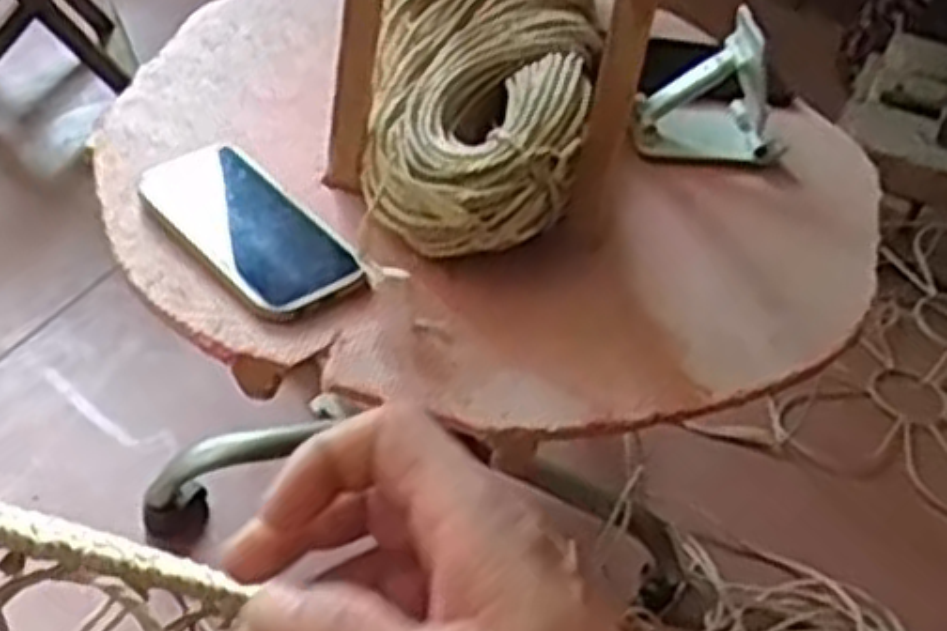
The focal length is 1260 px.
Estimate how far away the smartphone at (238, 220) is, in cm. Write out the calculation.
Edge pixels: (169, 160), (328, 300)
Real size across the view ≈ 13.8 cm
Size in pixels = √((328 − 169)² + (300 − 160)²) = 212 px
Depth = focal length × real size / size in pixels = 1260 × 13.8 / 212 = 82.0 cm
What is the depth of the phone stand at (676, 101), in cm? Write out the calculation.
Edge pixels: (741, 4), (742, 166)
Real size across the view ≈ 11.7 cm
Size in pixels = √((742 − 741)² + (166 − 4)²) = 162 px
Depth = focal length × real size / size in pixels = 1260 × 11.7 / 162 = 91.0 cm
